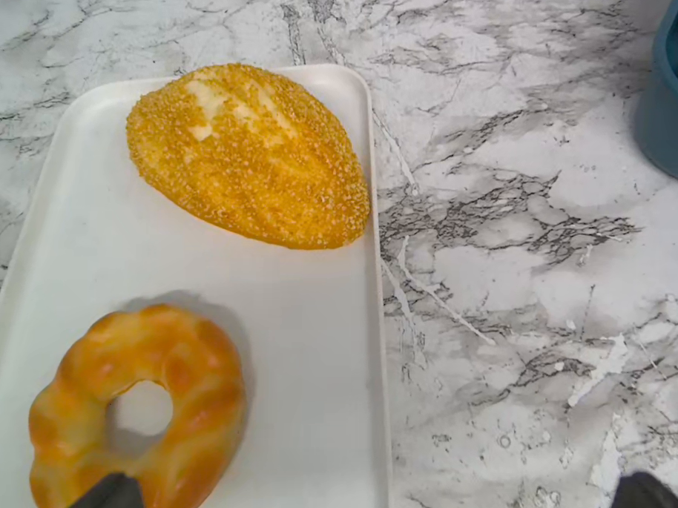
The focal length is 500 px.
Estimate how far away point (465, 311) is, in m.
0.276
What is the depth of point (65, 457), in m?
0.226
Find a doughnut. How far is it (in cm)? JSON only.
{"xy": [160, 345], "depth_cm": 24.9}
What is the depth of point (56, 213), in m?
0.321
